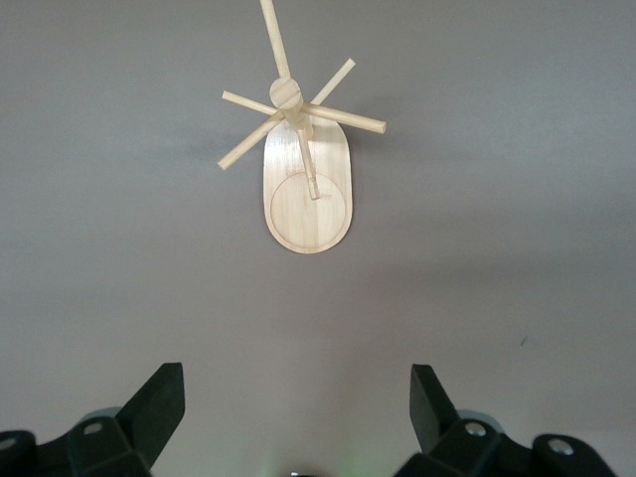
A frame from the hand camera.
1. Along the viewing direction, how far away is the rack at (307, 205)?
601 mm
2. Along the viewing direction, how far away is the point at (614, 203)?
604 mm
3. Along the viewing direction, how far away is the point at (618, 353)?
646 mm
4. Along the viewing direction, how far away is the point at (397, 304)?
638 mm
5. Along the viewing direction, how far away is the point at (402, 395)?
667 mm
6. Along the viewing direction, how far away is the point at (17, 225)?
622 mm
